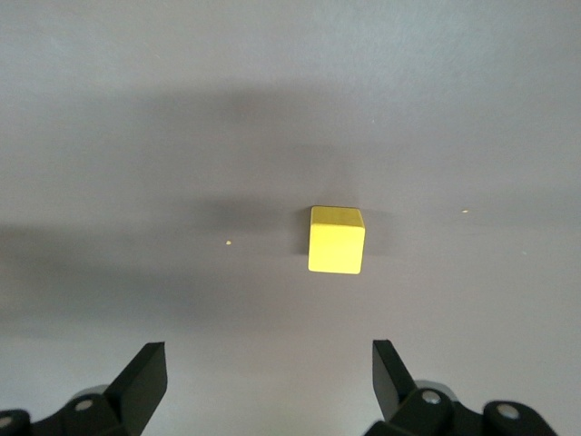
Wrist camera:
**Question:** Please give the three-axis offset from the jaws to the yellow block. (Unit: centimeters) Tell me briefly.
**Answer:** It needs 5.3 centimeters right, 3.4 centimeters up and 15.9 centimeters forward.

